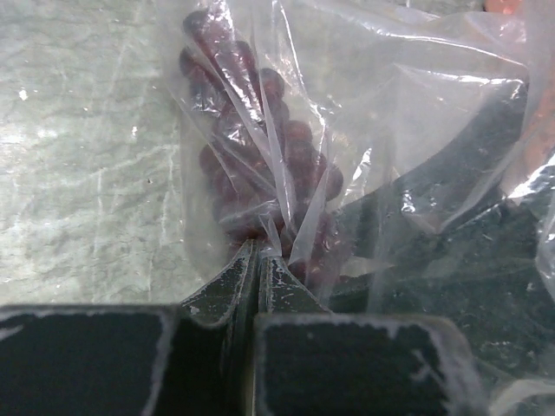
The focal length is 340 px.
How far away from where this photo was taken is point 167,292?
0.161 meters

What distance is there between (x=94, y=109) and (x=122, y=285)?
0.276 ft

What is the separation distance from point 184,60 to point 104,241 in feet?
0.337

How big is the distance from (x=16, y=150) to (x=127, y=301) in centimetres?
8.0

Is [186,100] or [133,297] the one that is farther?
[186,100]

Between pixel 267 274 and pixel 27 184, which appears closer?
pixel 267 274

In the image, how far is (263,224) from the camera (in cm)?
16.0

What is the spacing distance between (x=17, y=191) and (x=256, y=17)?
0.167 metres

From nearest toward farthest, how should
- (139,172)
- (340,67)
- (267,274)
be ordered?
1. (267,274)
2. (139,172)
3. (340,67)

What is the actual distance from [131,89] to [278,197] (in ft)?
0.303

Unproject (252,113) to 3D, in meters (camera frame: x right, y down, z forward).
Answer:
(-0.012, -0.050, 0.174)

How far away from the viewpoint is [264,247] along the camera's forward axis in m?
0.152

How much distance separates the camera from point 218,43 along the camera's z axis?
186 millimetres

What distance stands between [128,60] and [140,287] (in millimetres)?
114

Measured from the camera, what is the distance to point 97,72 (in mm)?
164

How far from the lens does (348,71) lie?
238 millimetres

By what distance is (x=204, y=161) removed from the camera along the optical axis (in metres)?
0.171

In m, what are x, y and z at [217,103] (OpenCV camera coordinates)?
(-0.031, -0.055, 0.175)

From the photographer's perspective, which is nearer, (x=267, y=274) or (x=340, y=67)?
(x=267, y=274)

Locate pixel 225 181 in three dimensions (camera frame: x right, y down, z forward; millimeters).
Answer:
(-26, -14, 169)

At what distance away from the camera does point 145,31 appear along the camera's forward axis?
179mm

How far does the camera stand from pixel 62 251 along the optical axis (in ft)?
0.471

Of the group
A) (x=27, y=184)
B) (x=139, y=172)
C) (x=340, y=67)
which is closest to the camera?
(x=27, y=184)
